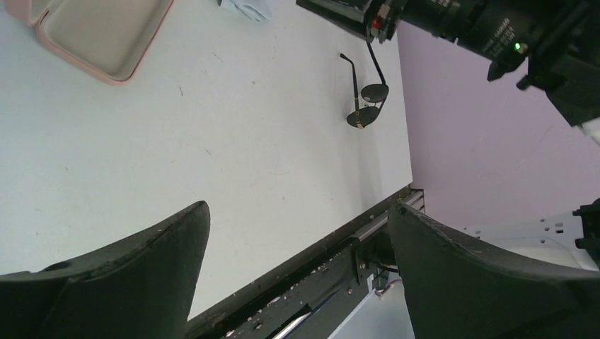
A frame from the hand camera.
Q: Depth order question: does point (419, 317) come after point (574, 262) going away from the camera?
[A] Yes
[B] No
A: B
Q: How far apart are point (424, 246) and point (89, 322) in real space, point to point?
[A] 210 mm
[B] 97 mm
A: B
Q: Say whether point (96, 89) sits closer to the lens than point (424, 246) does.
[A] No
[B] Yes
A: A
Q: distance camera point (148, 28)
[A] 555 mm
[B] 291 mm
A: B
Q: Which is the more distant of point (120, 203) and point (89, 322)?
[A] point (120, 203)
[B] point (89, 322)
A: A
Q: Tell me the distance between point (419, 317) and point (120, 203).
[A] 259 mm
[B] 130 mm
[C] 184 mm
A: A
